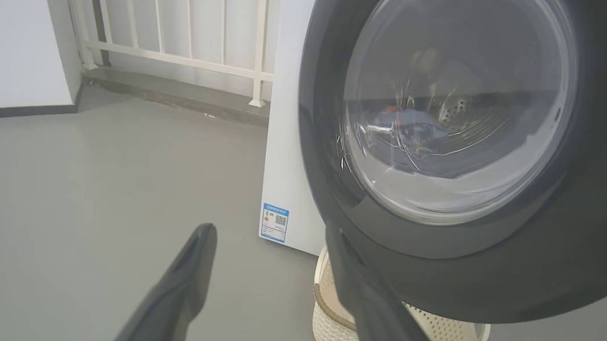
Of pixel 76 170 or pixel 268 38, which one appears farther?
pixel 268 38

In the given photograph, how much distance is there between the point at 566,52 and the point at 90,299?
0.907 meters

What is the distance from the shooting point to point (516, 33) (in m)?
0.446

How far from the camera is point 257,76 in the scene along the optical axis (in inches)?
55.08

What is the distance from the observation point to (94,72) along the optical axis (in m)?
1.534

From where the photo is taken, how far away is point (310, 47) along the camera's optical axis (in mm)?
510

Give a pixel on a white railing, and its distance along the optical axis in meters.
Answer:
(261,35), 1.286 meters

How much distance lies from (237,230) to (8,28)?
1.217 metres

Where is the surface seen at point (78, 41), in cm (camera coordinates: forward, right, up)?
(147.3, -123.9, 72.3)

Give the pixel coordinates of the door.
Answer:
[457, 253]

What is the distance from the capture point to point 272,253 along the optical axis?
731mm

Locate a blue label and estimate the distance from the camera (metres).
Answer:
(275, 222), 0.748 metres

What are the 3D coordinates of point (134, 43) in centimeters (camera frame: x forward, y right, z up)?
(147.2, -90.3, 68.4)

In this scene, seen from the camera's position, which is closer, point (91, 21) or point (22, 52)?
point (22, 52)

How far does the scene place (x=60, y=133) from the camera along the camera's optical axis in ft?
3.399

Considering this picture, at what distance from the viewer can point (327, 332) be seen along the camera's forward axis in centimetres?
47.6

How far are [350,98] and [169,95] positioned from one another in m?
1.185

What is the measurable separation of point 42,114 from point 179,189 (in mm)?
857

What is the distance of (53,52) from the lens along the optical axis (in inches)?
42.94

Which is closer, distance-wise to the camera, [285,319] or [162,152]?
[285,319]
